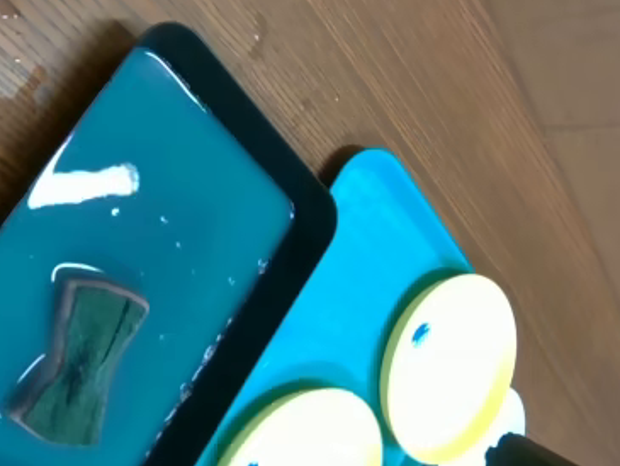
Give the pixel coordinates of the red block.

no red block in this image

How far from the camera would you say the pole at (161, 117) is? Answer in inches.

pole not visible

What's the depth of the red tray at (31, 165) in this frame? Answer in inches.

not in frame

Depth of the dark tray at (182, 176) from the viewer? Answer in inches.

roughly 13.4 inches

